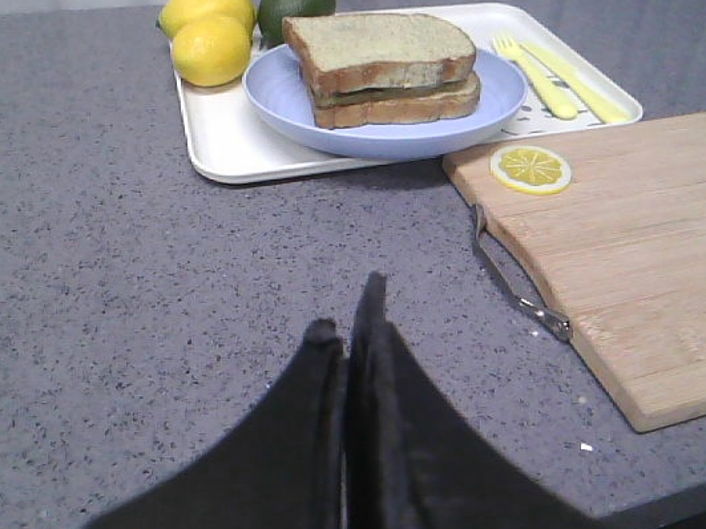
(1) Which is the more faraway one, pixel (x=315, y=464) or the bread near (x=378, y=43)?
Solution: the bread near (x=378, y=43)
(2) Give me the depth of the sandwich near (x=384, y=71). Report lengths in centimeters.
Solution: 46.7 centimeters
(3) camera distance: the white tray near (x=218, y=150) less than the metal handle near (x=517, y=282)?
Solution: no
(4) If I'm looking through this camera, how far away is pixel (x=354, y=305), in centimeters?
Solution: 38.4 centimeters
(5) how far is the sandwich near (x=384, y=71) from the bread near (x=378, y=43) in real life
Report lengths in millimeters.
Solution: 40 millimeters
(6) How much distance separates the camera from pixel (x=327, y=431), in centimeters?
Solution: 8.7 centimeters
